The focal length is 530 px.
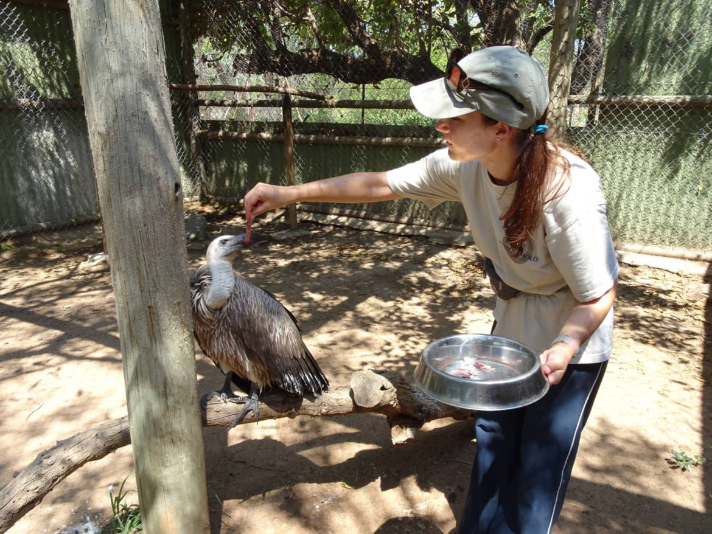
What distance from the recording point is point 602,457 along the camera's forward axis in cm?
301

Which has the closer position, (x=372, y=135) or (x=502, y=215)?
(x=502, y=215)

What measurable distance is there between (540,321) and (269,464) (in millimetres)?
1811

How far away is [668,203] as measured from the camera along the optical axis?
237 inches

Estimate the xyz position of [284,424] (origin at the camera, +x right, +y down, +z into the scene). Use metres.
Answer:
(-0.45, 1.00, 3.35)

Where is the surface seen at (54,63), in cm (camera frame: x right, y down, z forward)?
(-410, -277, 716)

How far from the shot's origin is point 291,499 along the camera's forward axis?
2693mm

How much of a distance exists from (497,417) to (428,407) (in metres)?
0.74

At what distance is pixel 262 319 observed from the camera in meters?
2.64

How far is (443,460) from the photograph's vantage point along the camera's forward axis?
2.99m

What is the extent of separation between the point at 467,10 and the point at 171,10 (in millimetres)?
4833

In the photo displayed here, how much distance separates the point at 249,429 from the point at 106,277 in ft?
11.4

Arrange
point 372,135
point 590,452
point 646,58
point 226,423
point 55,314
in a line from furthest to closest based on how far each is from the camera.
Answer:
point 372,135 → point 646,58 → point 55,314 → point 590,452 → point 226,423

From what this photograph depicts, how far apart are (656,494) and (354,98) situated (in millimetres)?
6861

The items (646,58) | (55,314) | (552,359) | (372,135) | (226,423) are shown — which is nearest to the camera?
(552,359)

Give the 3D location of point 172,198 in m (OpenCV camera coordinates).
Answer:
(-0.62, -0.23, 1.78)

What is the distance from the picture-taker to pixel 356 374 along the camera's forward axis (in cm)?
269

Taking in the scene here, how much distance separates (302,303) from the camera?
516 centimetres

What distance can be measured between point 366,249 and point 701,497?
15.7 feet

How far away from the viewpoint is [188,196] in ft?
30.6

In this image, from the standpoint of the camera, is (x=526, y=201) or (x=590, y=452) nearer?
(x=526, y=201)

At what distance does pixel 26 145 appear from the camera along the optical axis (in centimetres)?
689

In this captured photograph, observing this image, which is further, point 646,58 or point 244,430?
point 646,58
